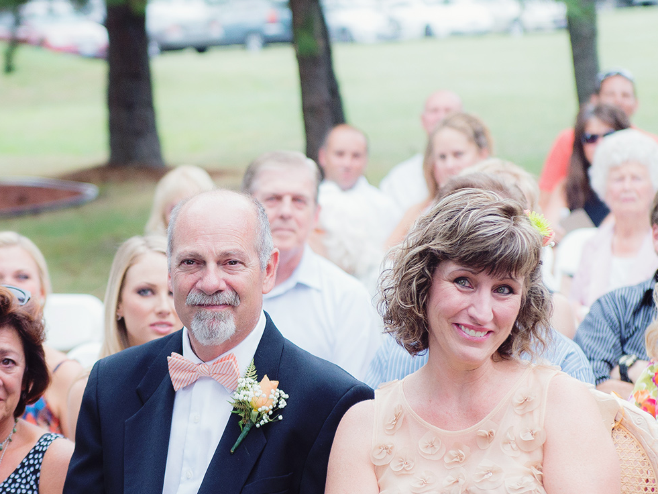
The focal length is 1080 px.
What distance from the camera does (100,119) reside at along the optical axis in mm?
26174

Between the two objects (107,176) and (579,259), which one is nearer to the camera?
(579,259)

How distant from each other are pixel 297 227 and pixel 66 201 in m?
10.6

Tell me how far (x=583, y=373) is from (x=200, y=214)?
4.99 feet

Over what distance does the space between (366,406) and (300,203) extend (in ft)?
6.35

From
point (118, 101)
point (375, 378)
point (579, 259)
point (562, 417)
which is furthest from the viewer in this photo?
point (118, 101)

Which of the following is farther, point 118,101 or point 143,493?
point 118,101

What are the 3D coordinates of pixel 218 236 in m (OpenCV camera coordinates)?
(-0.35, -0.03, 3.41)

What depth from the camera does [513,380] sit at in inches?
122

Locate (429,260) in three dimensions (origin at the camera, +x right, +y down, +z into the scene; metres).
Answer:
(0.29, 0.04, 3.18)

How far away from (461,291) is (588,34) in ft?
41.0

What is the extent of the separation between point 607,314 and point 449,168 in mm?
1664

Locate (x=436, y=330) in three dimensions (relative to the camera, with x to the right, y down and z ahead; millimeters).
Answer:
(308, 238, 3113)

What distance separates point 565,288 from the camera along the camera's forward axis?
6022mm

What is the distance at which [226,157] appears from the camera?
1971 centimetres

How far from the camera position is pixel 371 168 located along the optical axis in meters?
17.8

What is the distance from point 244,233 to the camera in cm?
345

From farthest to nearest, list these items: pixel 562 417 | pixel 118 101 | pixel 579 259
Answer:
pixel 118 101
pixel 579 259
pixel 562 417

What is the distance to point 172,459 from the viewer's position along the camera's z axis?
10.7ft

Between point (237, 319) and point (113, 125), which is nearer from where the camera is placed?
point (237, 319)

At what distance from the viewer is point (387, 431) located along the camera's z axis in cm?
307

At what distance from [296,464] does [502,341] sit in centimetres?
70

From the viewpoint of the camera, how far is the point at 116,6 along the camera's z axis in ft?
49.1
